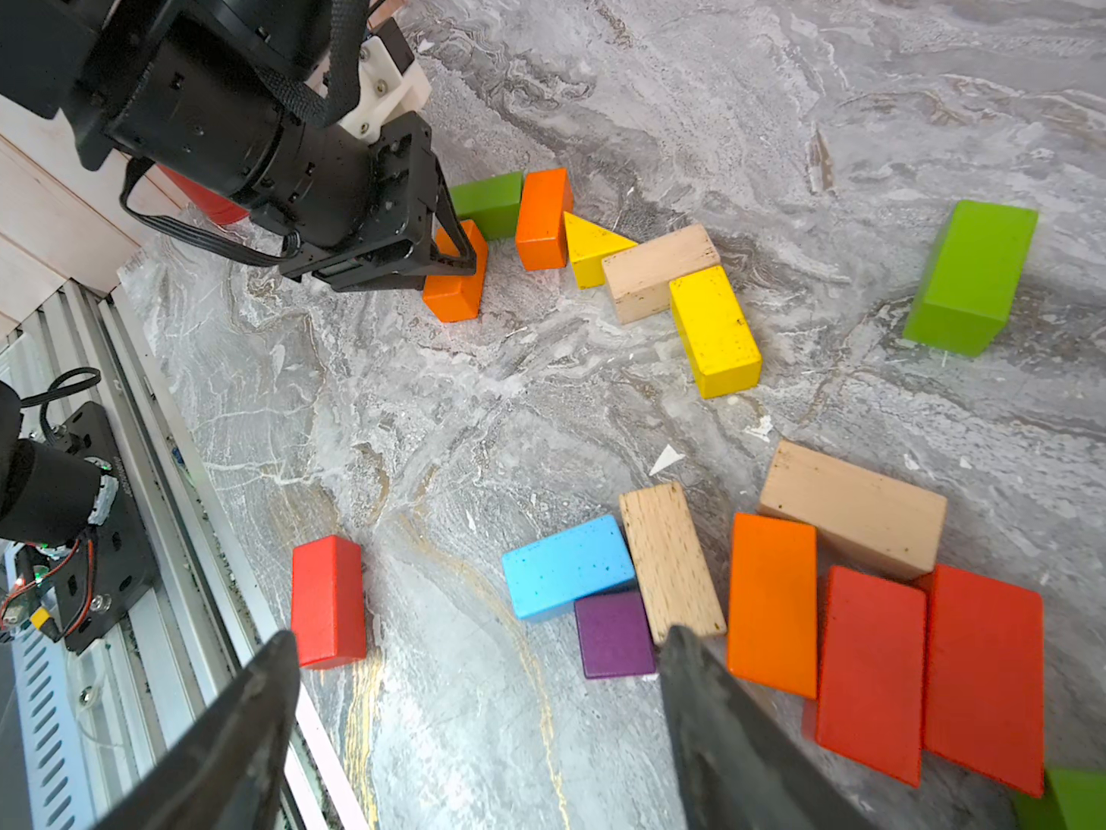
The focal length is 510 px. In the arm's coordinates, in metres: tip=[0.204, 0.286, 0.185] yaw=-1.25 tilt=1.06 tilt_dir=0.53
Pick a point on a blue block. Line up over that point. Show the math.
Blue block: at (570, 566)
Going straight down, the gripper lands at: (615, 689)
Error right in the image ~ -0.010 m
Error up in the image ~ 0.045 m
Image right, in the arm's axes = (cos(yaw), sin(yaw)) = (cos(-1.25), sin(-1.25)) = (0.315, -0.949)
Image up, in the arm's axes = (-sin(yaw), cos(yaw)) = (0.949, 0.315)
Move = error right * image right + error up * image up = -0.010 * (0.315, -0.949) + 0.045 * (0.949, 0.315) = (0.040, 0.024) m
New position = tip + move = (0.204, 0.286) + (0.040, 0.024) = (0.244, 0.310) m
Distance to move = sqrt(0.040**2 + 0.024**2) = 0.047 m
Lined up to begin with (within 0.02 m)? 0.047 >= 0.02, so no
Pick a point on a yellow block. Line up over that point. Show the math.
Yellow block: at (722, 350)
Going straight down, the gripper lands at: (615, 689)
Error right in the image ~ 0.075 m
Error up in the image ~ 0.136 m
Image right, in the arm's axes = (cos(yaw), sin(yaw)) = (cos(-1.25), sin(-1.25)) = (0.315, -0.949)
Image up, in the arm's axes = (-sin(yaw), cos(yaw)) = (0.949, 0.315)
Move = error right * image right + error up * image up = 0.075 * (0.315, -0.949) + 0.136 * (0.949, 0.315) = (0.153, -0.028) m
New position = tip + move = (0.204, 0.286) + (0.153, -0.028) = (0.357, 0.258) m
Distance to move = sqrt(0.153**2 + (-0.028)**2) = 0.156 m
Lined up to begin with (within 0.02 m)? 0.156 >= 0.02, so no
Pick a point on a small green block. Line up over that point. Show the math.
Small green block: at (1086, 800)
Going straight down, the gripper lands at: (615, 689)
Error right in the image ~ 0.142 m
Error up in the image ~ -0.027 m
Image right, in the arm's axes = (cos(yaw), sin(yaw)) = (cos(-1.25), sin(-1.25)) = (0.315, -0.949)
Image up, in the arm's axes = (-sin(yaw), cos(yaw)) = (0.949, 0.315)
Move = error right * image right + error up * image up = 0.142 * (0.315, -0.949) + (-0.027) * (0.949, 0.315) = (0.019, -0.143) m
New position = tip + move = (0.204, 0.286) + (0.019, -0.143) = (0.223, 0.143) m
Distance to move = sqrt(0.019**2 + (-0.143)**2) = 0.144 m
Lined up to begin with (within 0.02 m)? 0.144 >= 0.02, so no
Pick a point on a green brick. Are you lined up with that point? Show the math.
Green brick: at (975, 265)
Going straight down, the gripper lands at: (615, 689)
Error right in the image ~ 0.187 m
Error up in the image ~ 0.154 m
Image right, in the arm's axes = (cos(yaw), sin(yaw)) = (cos(-1.25), sin(-1.25)) = (0.315, -0.949)
Image up, in the arm's axes = (-sin(yaw), cos(yaw)) = (0.949, 0.315)
Move = error right * image right + error up * image up = 0.187 * (0.315, -0.949) + 0.154 * (0.949, 0.315) = (0.205, -0.129) m
New position = tip + move = (0.204, 0.286) + (0.205, -0.129) = (0.409, 0.157) m
Distance to move = sqrt(0.205**2 + (-0.129)**2) = 0.242 m
Lined up (within 0.02 m)? 0.242 >= 0.02, so no
